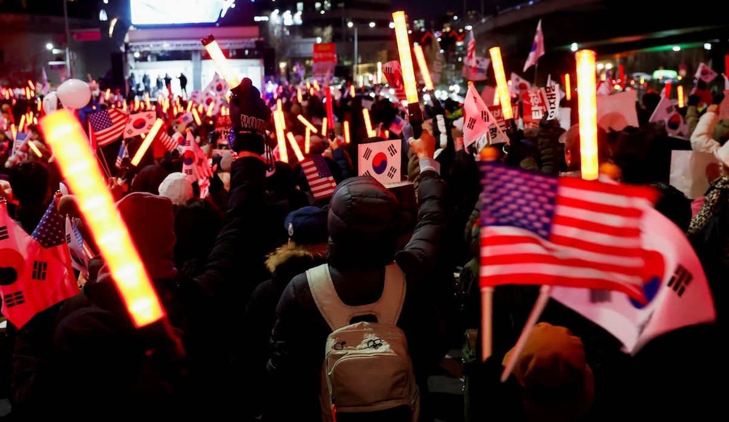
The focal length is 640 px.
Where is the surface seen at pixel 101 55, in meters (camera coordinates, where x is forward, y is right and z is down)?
(55.78, -23.00, -13.61)

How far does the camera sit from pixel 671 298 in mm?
1854

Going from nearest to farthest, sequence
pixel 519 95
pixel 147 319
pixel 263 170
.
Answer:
pixel 147 319 < pixel 263 170 < pixel 519 95

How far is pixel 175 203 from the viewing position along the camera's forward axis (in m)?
4.84

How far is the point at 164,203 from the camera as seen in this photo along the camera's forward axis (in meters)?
2.37

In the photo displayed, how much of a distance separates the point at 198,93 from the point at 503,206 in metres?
15.9

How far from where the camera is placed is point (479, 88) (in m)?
40.5

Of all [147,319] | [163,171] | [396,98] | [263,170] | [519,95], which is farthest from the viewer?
[519,95]

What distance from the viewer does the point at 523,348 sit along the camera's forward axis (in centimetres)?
252

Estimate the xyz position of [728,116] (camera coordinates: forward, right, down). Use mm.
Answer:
(8898, 5085, -1323)

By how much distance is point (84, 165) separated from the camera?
1.57 meters

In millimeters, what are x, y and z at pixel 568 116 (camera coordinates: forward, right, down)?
(11055, 3536, -1644)

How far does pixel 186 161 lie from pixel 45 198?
5.54 ft

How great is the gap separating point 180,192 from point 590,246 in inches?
142

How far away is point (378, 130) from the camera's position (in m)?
10.7

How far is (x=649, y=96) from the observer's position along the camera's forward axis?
12500mm

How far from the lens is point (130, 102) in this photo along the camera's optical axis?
943 inches

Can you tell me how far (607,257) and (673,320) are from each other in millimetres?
257

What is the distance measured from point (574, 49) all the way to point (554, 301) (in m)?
48.4

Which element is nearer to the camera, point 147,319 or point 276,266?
point 147,319

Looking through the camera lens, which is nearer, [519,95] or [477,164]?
[477,164]

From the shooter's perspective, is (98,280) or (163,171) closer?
(98,280)

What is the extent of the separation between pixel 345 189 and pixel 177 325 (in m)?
0.85
